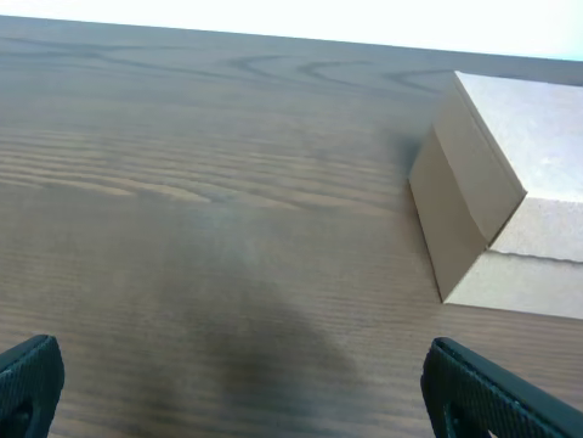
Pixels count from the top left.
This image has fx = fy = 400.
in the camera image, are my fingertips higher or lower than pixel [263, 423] The fingertips are higher in the camera image.
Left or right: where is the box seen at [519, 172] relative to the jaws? I'm going with right.
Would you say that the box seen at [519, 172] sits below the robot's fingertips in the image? No.
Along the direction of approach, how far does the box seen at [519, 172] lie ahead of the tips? About 12.2 centimetres.
